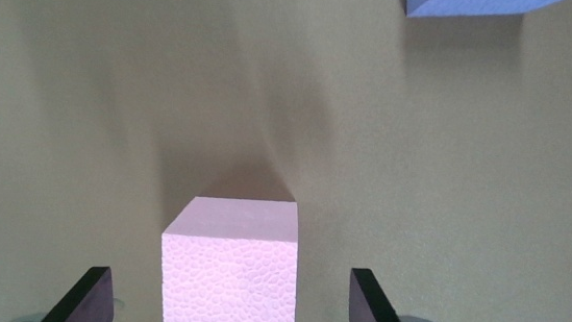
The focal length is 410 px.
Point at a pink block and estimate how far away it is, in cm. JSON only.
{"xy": [228, 248], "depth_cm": 16.5}
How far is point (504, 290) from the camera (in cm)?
22.8
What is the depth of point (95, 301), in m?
0.14
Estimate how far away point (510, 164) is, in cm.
22.0
